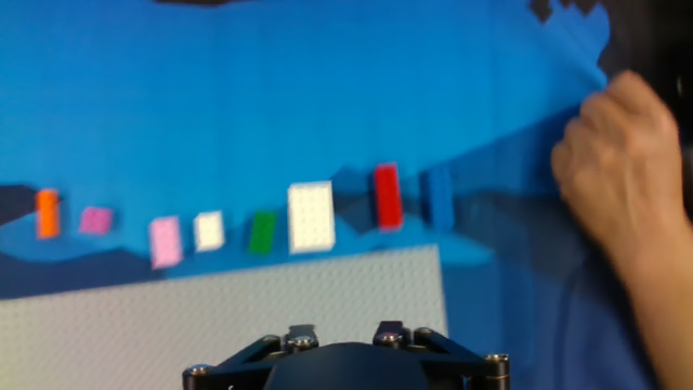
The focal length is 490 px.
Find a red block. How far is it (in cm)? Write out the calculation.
Position in the image: (388, 196)
Opposite edges: (385, 163), (392, 230)
Size in pixels = √((392 - 385)² + (230 - 163)²) = 67 px
Actual size ≈ 5.2 cm
Distance = focal length · actual size / size in pixels = 490 · 5.2 / 67 = 38.0 cm
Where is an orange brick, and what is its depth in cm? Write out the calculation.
Position in the image: (47, 196)
Opposite edges: (47, 189), (48, 237)
Size in pixels = √((48 - 47)² + (237 - 189)²) = 48 px
Actual size ≈ 3.4 cm
Distance = focal length · actual size / size in pixels = 490 · 3.4 / 48 = 34.7 cm
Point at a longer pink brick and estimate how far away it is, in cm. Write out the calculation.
Position in the image: (165, 226)
Opposite edges: (163, 218), (167, 266)
Size in pixels = √((167 - 163)² + (266 - 218)²) = 48 px
Actual size ≈ 3.6 cm
Distance = focal length · actual size / size in pixels = 490 · 3.6 / 48 = 36.8 cm
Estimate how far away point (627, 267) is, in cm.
37.5
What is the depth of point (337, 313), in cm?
37.7
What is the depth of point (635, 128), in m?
0.352
